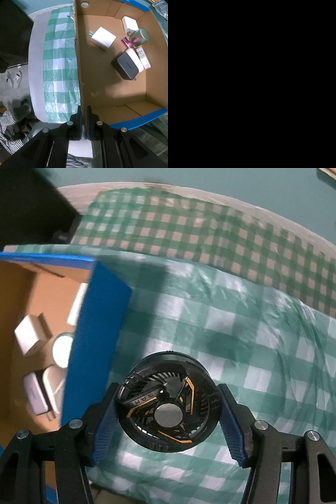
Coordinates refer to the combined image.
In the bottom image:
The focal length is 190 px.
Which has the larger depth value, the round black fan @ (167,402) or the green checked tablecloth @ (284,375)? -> The green checked tablecloth
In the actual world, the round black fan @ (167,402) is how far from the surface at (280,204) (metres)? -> Roughly 0.685 m
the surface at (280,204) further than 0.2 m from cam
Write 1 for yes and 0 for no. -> 1
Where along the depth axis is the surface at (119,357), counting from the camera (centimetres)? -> Roughly 25.0 cm
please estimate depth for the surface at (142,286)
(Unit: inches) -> Roughly 9.8 in
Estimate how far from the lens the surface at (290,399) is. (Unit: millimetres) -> Roughly 220 mm
